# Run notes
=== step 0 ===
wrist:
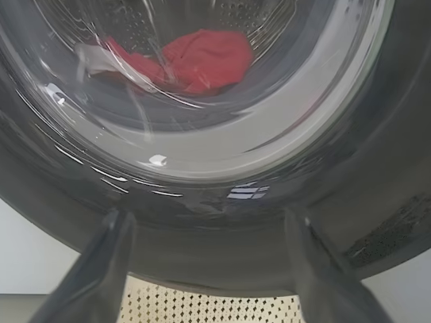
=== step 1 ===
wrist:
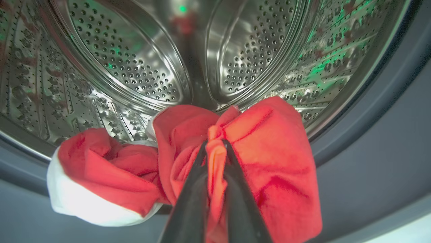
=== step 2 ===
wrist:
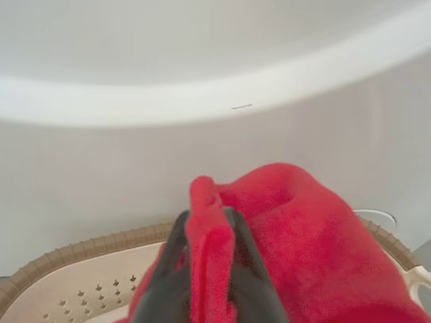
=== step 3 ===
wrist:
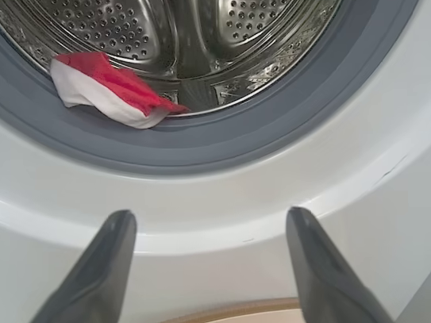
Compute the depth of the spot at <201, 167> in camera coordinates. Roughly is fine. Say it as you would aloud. thirty-three centimetres
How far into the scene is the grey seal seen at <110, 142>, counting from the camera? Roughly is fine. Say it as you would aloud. thirty-one centimetres
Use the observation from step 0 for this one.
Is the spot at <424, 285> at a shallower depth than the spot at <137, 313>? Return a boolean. false
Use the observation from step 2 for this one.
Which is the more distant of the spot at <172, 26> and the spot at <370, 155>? the spot at <370, 155>
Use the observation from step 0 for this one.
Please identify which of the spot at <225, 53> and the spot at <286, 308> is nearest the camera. the spot at <225, 53>
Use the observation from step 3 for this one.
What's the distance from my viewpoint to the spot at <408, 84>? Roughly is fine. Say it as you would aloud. thirty centimetres
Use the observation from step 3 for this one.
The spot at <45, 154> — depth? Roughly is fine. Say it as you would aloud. thirty-one centimetres
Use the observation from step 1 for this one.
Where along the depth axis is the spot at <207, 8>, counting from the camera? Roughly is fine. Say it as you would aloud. thirty centimetres
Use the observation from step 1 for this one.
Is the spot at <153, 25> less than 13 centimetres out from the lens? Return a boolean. false
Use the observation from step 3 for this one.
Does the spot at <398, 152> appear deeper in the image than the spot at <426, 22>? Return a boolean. true
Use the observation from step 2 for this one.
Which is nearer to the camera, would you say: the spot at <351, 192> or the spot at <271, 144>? the spot at <271, 144>
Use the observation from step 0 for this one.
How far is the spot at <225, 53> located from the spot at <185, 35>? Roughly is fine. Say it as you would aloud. five centimetres
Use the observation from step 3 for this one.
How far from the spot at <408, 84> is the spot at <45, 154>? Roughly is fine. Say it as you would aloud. twenty-nine centimetres
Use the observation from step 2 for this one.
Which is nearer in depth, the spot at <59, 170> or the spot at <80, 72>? the spot at <80, 72>
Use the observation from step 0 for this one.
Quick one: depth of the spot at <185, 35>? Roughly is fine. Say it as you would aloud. forty-five centimetres
